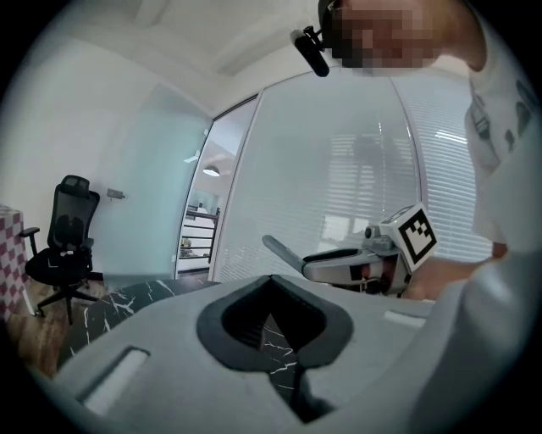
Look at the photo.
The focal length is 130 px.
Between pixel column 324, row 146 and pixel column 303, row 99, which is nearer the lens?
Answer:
Measured from the camera, the closer of pixel column 303, row 99 and pixel column 324, row 146 is pixel column 324, row 146.
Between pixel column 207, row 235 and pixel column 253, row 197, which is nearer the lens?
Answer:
Measured from the camera, the closer of pixel column 253, row 197 and pixel column 207, row 235 is pixel column 253, row 197.
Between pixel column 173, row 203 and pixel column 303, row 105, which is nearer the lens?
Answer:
Measured from the camera, the closer of pixel column 303, row 105 and pixel column 173, row 203 is pixel column 303, row 105.
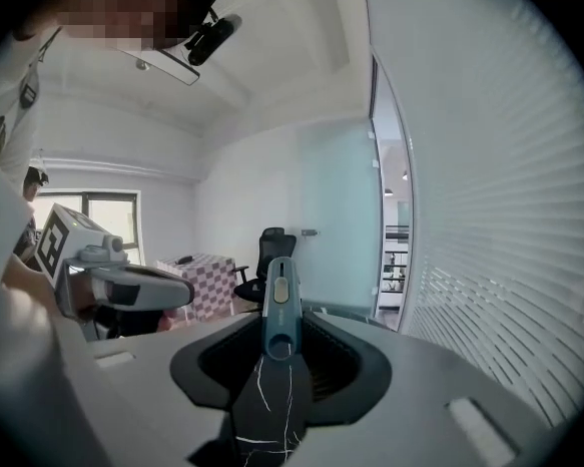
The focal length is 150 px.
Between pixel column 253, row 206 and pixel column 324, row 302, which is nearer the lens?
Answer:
Measured from the camera, the closer of pixel column 324, row 302 and pixel column 253, row 206 is pixel column 324, row 302.
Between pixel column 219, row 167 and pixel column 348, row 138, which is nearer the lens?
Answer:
Measured from the camera, the closer of pixel column 348, row 138 and pixel column 219, row 167 is pixel column 348, row 138.
